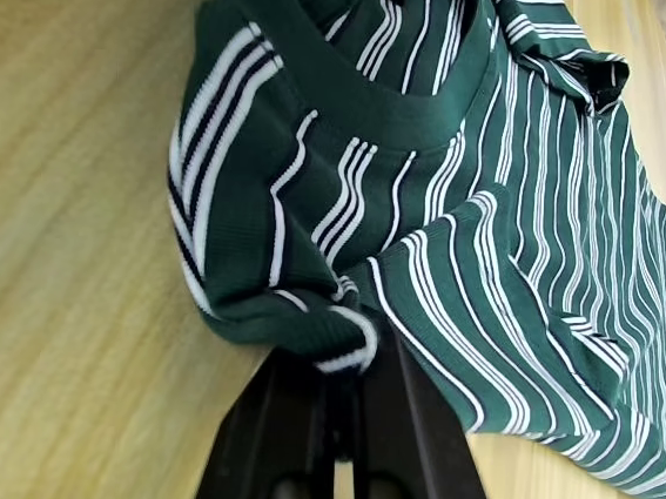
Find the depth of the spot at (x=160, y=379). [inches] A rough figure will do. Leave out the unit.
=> 3
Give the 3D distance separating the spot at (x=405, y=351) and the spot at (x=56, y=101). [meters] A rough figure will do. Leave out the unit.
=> 0.10
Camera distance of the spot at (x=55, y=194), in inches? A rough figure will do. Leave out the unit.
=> 3
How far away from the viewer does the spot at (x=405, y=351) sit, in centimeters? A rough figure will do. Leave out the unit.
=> 7
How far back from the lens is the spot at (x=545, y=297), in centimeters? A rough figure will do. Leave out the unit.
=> 18
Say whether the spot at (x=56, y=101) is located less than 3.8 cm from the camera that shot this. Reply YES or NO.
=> NO
